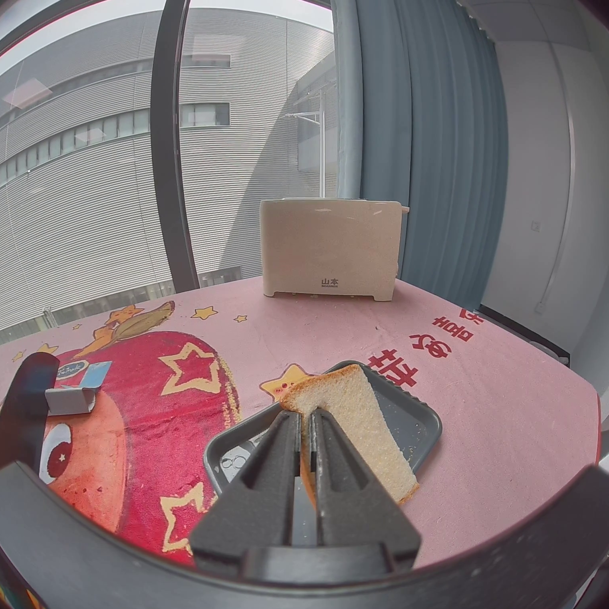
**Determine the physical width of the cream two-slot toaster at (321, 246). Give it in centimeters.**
The cream two-slot toaster at (321, 246) measures 14.7 centimeters across.

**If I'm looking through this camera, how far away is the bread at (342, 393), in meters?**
The range from the camera to the bread at (342, 393) is 0.087 meters.

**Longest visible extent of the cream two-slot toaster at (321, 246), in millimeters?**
Measured along its longest side, the cream two-slot toaster at (321, 246) is about 218 millimeters.

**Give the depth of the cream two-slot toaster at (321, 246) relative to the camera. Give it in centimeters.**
The cream two-slot toaster at (321, 246) appears at a camera distance of 31.0 centimeters.

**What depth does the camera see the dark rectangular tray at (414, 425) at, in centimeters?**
Looking through the camera, the dark rectangular tray at (414, 425) is about 14.1 centimeters away.

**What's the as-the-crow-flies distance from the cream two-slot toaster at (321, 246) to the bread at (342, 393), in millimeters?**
distance from the cream two-slot toaster at (321, 246) to the bread at (342, 393) is roughly 259 millimeters

